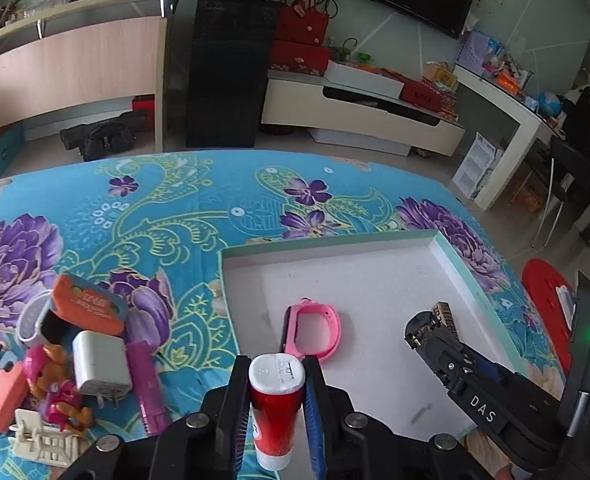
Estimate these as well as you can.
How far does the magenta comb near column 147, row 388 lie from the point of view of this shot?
~18.0 cm
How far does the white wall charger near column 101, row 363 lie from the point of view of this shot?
~16.3 cm
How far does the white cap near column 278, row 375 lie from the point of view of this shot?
~9.5 cm
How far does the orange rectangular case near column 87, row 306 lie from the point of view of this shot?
~19.0 cm
